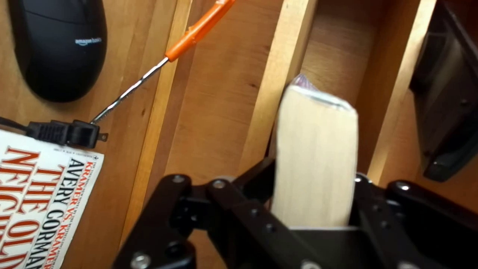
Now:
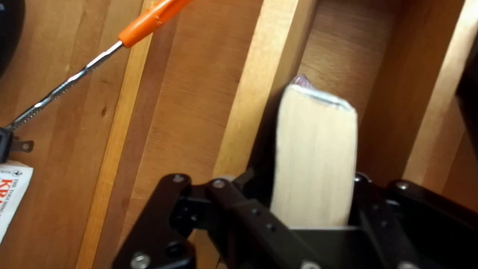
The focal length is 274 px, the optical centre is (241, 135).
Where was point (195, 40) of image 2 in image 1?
[213, 51]
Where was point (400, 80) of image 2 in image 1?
[378, 79]
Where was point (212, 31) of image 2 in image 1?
[227, 43]
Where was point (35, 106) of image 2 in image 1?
[108, 107]
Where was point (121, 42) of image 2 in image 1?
[167, 58]
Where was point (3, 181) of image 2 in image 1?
[88, 163]
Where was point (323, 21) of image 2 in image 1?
[318, 33]
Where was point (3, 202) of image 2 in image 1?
[87, 179]
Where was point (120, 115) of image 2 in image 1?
[155, 115]
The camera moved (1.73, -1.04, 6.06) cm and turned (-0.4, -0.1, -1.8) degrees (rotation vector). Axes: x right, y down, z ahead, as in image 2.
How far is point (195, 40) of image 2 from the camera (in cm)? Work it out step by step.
Same point in image 1: (213, 51)
Lens distortion: small
Without the rotation = (213, 51) rotated by (0.4, 0.1, 1.8) degrees = (216, 48)
Disparity in x = 216 − 195 = 21 px
Pixels from centre = 216 − 241 = -25 px
Depth = (focal length × move right − pixels from centre × move ahead) / disparity = (274 × 1.73 − (-25) × 6.06) / 21 = (474.02 − (-151.5)) / 21 = 625.52 / 21 = 29.8 cm
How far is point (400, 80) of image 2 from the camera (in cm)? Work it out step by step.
Same point in image 1: (378, 79)
Lens distortion: small
Without the rotation = (378, 79) rotated by (0.4, 0.1, 1.8) degrees = (381, 81)
Disparity in x = 381 − 400 = -19 px
Pixels from centre = 381 − 241 = 140 px
Depth = (focal length × move right − pixels from centre × move ahead) / disparity = (274 × 1.73 − 140 × 6.06) / (-19) = (474.02 − 848.4) / (-19) = -374.38 / (-19) = 19.7 cm
